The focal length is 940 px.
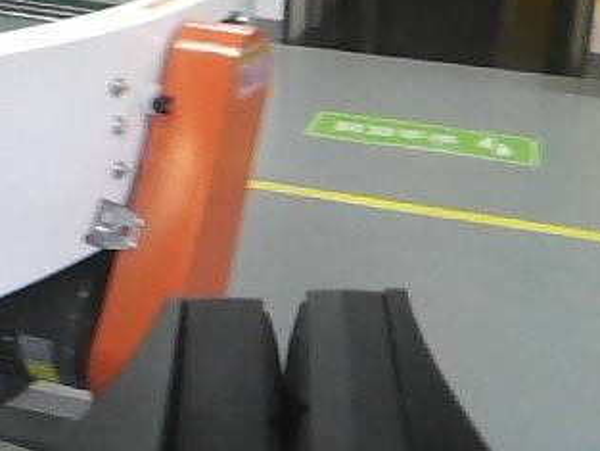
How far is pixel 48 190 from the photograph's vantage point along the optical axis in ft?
2.954

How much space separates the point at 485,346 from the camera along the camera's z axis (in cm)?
198.7

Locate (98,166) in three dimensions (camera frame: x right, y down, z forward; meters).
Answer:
(-0.202, -0.060, 0.948)

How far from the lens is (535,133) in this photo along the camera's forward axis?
327.3 centimetres

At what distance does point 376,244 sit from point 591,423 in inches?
29.83

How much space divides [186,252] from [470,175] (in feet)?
6.602

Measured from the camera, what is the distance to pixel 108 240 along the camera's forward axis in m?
0.974

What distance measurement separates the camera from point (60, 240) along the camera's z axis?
929 millimetres

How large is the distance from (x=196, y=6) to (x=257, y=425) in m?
1.002

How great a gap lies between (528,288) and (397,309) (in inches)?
85.28

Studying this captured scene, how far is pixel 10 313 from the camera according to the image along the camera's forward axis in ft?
3.339

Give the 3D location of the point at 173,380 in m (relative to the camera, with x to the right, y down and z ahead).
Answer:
(-0.014, 0.017, 0.107)

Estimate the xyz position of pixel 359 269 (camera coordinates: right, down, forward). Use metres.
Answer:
(0.144, 0.103, 2.259)

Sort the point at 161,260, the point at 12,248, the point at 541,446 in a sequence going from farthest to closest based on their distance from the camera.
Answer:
the point at 541,446
the point at 161,260
the point at 12,248

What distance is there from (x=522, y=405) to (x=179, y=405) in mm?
1788

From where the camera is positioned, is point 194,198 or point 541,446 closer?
point 194,198

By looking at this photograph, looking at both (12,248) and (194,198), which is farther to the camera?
(194,198)

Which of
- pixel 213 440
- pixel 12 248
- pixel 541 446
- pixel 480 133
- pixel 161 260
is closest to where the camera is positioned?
pixel 213 440

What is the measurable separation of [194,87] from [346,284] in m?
1.238

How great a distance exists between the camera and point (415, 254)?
7.725ft

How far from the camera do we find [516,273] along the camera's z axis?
2.300m

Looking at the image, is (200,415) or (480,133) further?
(480,133)

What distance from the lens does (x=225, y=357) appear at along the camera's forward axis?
0.369 feet
